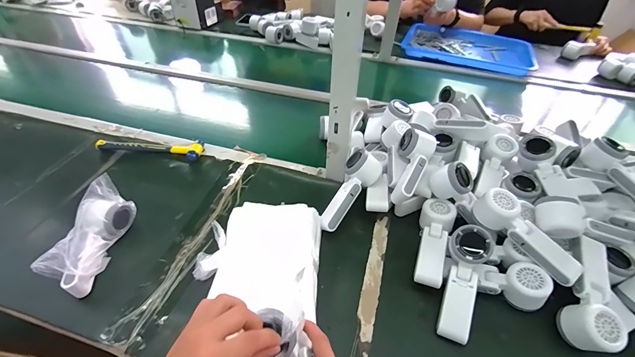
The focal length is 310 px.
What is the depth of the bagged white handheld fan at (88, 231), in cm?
50.3
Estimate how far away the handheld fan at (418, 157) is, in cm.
57.1
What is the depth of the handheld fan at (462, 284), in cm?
46.4
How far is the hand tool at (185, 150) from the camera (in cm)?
71.6
